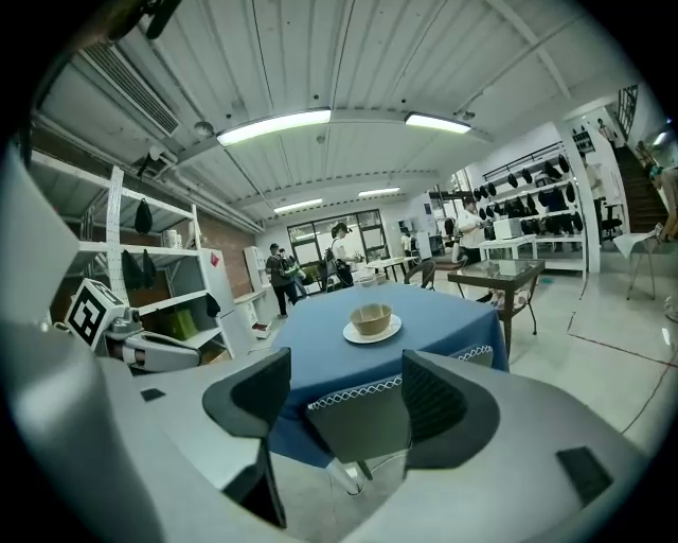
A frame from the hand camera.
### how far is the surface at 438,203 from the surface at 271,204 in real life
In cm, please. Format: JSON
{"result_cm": 557.2}

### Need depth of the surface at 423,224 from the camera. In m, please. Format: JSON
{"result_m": 5.015}

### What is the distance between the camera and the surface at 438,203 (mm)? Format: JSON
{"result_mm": 5062}

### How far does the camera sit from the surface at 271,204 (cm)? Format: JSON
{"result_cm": 395.8}

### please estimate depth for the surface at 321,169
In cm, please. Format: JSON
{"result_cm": 300.4}

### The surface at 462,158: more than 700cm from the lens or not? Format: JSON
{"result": false}

